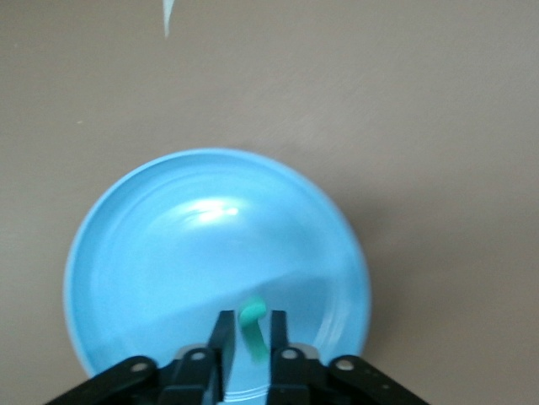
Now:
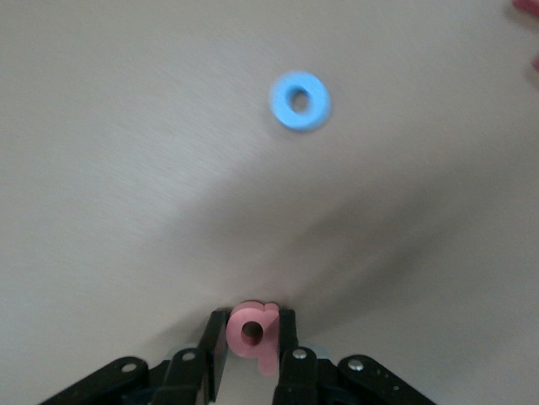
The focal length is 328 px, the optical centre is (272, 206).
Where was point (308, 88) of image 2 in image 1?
out of view
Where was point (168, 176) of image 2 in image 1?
out of view
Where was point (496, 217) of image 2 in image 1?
out of view
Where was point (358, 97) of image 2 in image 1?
out of view
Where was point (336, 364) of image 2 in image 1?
on the gripper
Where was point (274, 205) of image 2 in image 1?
out of view
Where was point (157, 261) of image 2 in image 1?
out of view
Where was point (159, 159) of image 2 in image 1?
out of view
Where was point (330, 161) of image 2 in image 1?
out of view
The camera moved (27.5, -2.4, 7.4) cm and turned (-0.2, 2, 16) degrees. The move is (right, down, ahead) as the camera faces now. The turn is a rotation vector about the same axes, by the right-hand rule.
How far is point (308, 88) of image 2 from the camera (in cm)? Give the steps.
Same point in image 1: out of view, so can't triangulate
Depth ≈ 14.8 cm
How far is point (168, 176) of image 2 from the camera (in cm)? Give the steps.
Same point in image 1: out of view, so can't triangulate
Depth ≈ 15.8 cm
